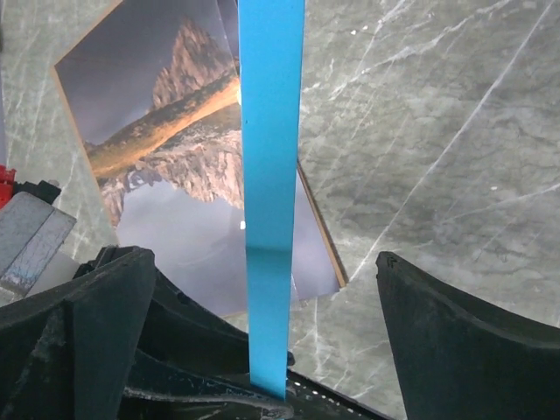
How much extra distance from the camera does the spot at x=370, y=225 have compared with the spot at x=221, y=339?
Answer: ~148 mm
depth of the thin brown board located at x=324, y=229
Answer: ~385 mm
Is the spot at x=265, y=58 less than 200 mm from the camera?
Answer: Yes
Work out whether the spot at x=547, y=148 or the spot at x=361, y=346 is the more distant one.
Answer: The spot at x=361, y=346
